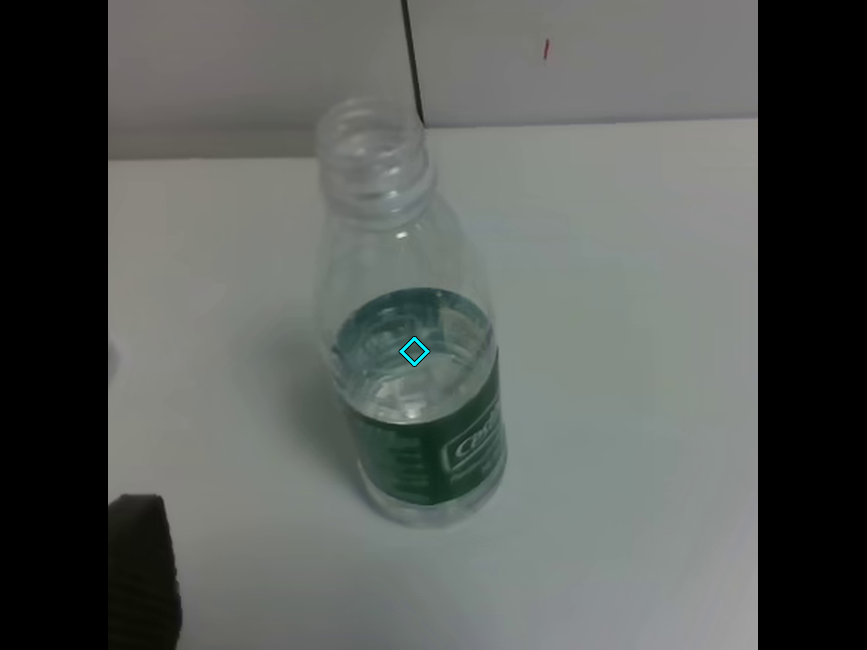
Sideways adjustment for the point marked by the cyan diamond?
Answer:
Roughly 2.4cm left for the point marked by the cyan diamond.
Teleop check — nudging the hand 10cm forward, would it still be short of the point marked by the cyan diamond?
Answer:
Yes
